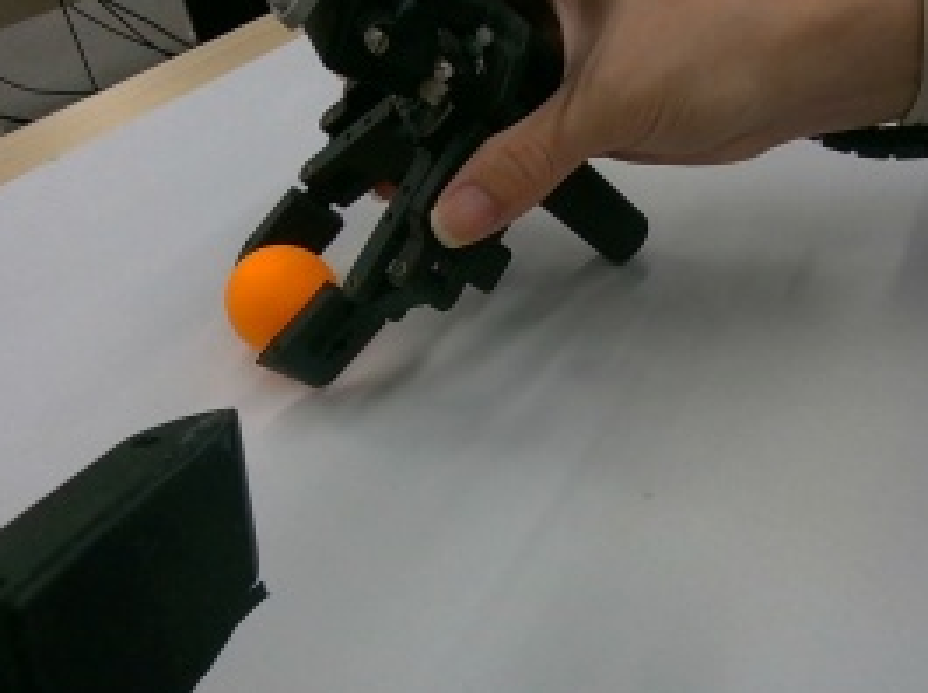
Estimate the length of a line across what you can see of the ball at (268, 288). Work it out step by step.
True size ~ 3.8 cm
Edge pixels: (231, 324), (310, 249)
Size in the image = sqrt((310 - 231)**2 + (324 - 249)**2) = 109 px
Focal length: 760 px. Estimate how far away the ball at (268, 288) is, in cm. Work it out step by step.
Distance from the camera = focal length * true size / size in the image = 760 * 3.8 / 109 = 26.5 cm
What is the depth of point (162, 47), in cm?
155.6
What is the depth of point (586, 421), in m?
0.26
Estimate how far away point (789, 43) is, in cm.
21.8
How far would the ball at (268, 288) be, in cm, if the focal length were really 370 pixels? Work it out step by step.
Distance from the camera = focal length * true size / size in the image = 370 * 3.8 / 109 = 12.9 cm
